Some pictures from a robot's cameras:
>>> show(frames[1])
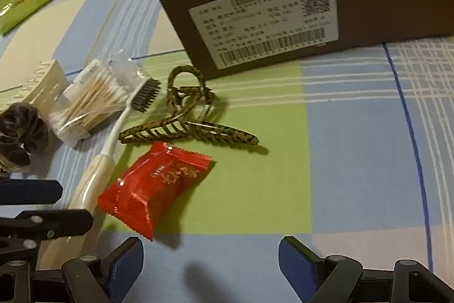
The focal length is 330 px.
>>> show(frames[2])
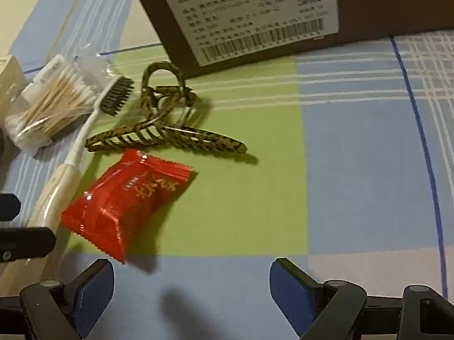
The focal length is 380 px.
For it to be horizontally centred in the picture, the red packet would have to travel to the right.
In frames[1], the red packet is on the left.
